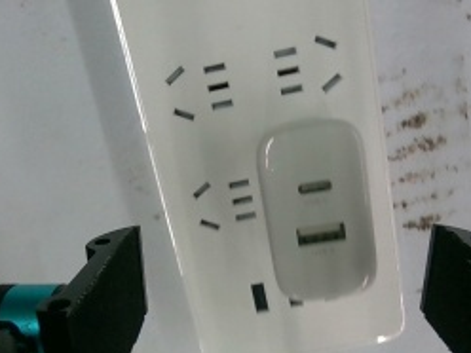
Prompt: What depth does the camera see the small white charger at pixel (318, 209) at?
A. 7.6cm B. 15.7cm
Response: B

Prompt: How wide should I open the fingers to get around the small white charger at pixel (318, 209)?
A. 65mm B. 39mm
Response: B

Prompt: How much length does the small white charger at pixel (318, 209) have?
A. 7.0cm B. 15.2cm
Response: A

